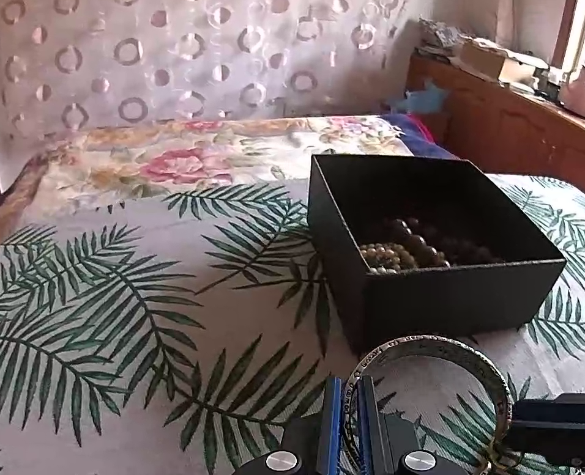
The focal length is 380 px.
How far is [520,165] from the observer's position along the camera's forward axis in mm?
1408

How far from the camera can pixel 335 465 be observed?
73 millimetres

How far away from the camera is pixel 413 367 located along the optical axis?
0.180 m

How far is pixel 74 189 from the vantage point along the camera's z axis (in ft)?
2.906

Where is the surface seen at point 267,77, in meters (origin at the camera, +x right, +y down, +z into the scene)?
(-0.157, -0.876, 1.927)

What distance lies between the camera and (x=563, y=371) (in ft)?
0.566

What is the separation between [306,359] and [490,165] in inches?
67.87

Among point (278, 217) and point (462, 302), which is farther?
point (278, 217)

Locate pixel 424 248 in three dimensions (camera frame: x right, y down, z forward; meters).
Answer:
(0.080, 0.006, 0.219)

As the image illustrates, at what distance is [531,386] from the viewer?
0.166 metres

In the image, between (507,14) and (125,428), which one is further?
(507,14)

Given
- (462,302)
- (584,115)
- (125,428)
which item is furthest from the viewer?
(584,115)

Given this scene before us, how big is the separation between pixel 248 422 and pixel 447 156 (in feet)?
4.005

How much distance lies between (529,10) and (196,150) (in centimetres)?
191.3

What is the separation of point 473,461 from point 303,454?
108 millimetres

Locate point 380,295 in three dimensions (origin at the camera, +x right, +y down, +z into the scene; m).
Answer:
(0.039, 0.025, 0.161)

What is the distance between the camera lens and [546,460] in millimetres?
111

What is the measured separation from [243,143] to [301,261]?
1.001 meters

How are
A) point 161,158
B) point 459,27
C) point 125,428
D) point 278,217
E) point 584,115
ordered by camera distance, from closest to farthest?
point 125,428, point 278,217, point 161,158, point 584,115, point 459,27

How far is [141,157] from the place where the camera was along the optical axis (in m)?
1.091

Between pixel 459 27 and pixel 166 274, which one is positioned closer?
pixel 166 274

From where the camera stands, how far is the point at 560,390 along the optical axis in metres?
0.162

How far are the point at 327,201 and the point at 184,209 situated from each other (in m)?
0.137
